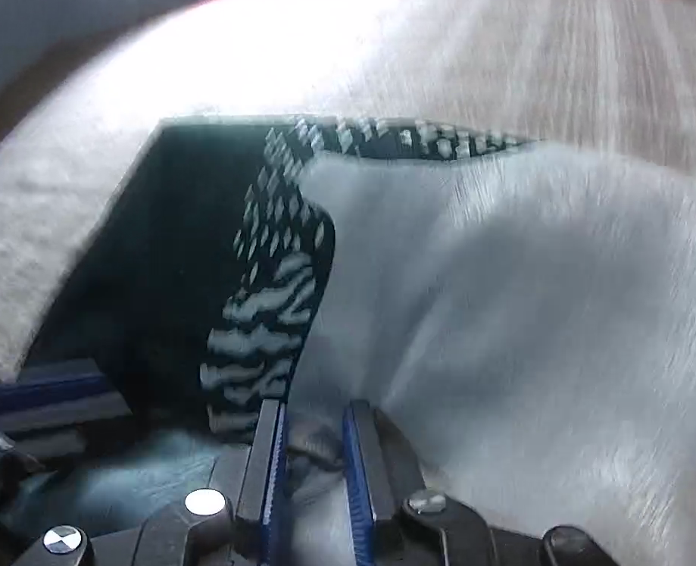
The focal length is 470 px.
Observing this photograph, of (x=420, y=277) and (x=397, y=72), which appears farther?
(x=397, y=72)

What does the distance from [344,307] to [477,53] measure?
0.188 m

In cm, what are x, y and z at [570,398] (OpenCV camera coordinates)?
(6.2, 3.1, 11.5)

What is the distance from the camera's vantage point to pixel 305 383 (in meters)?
0.132

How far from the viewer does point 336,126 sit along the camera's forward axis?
0.562ft

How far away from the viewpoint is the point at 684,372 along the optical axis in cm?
10.9

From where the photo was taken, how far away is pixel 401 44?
26.4 centimetres

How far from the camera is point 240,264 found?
0.508 ft

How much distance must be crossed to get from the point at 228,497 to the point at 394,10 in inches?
13.25

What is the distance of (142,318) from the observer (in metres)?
0.160

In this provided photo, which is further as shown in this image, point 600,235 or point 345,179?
point 345,179

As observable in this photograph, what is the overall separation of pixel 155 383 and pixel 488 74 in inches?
8.45

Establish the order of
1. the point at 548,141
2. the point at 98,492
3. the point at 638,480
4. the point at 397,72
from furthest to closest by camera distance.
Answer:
the point at 397,72, the point at 548,141, the point at 98,492, the point at 638,480

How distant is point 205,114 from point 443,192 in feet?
0.608

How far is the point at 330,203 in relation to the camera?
0.504 ft

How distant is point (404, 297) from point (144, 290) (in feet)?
0.322

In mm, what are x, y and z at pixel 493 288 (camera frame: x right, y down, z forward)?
(42, 1, 131)

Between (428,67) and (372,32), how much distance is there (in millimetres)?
74

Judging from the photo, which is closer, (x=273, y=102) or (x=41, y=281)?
(x=41, y=281)

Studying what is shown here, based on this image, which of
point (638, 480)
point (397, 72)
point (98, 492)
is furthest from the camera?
point (397, 72)

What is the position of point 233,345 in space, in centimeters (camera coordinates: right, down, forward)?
(-3.6, 2.0, 14.3)

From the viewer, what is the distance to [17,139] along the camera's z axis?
15.93 inches

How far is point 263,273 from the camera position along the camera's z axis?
0.150m
